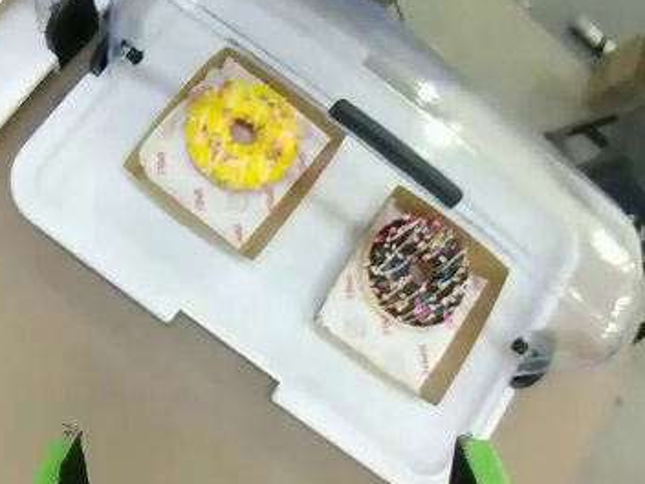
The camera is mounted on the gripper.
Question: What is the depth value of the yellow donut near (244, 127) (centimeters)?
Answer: 54.4 cm

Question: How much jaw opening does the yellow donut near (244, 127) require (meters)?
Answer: 0.092 m

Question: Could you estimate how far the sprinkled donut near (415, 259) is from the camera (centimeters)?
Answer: 54.0 cm

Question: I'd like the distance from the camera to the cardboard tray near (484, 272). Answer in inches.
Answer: 22.6 in

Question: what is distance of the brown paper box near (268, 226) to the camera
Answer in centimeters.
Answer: 55.3 cm

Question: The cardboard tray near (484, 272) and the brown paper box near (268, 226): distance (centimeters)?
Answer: 20.2 cm

